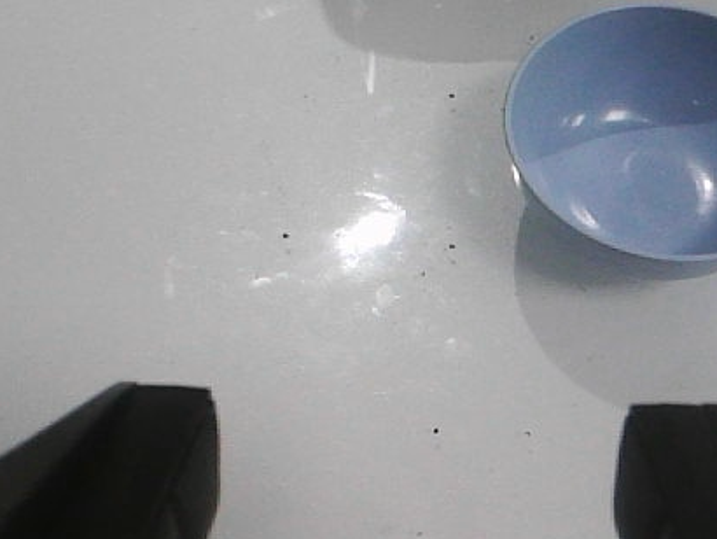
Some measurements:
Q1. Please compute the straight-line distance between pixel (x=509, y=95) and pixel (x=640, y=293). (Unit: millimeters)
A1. Straight line: 105 mm.

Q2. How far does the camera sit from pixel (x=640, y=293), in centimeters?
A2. 37.4 cm.

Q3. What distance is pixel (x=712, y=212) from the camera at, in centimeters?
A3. Close to 38.5 cm.

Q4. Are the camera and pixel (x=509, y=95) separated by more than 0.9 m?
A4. no

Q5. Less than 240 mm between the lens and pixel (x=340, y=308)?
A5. no

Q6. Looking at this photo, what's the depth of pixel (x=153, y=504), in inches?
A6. Estimated at 3.6 in.

